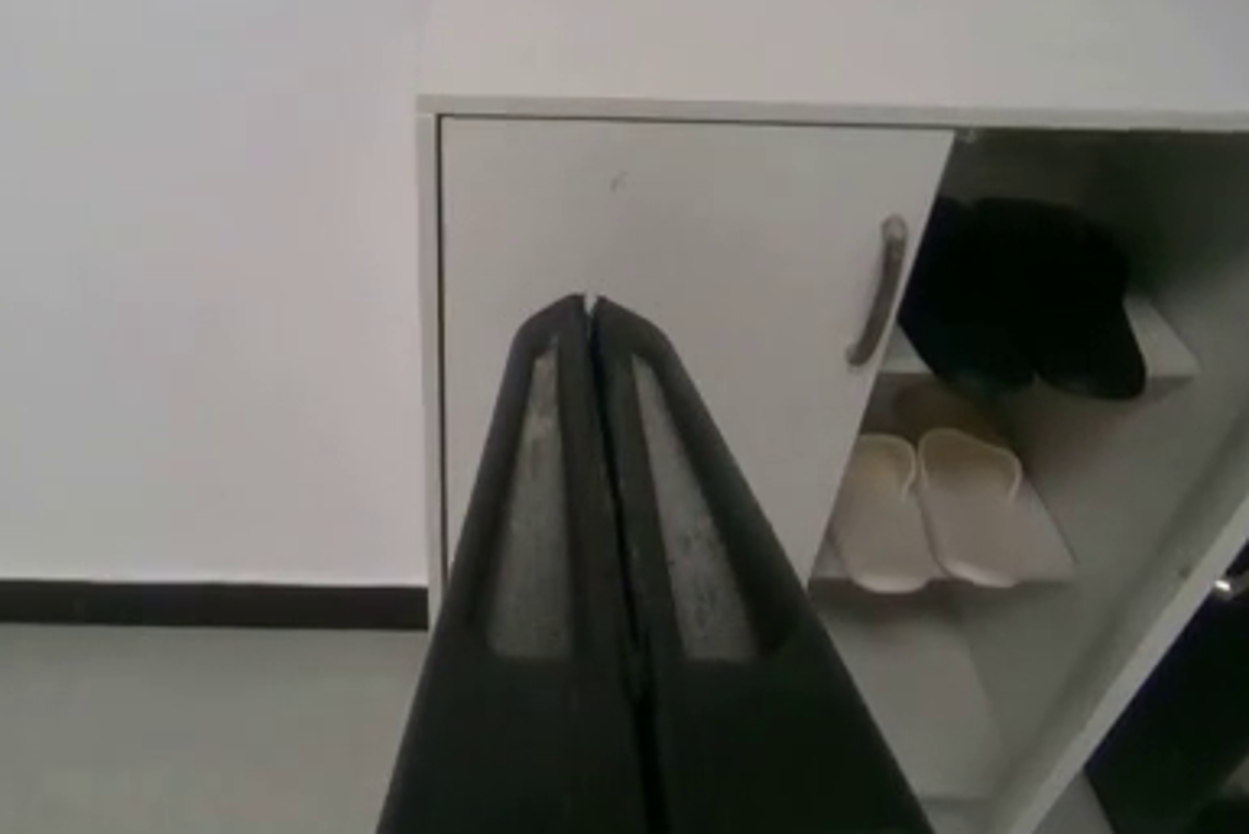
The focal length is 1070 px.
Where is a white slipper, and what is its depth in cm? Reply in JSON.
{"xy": [1000, 546], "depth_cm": 87.6}
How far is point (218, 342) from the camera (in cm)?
97.1
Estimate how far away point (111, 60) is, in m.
0.80
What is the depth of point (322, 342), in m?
0.97
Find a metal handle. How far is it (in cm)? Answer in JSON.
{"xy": [864, 348], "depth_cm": 60.5}
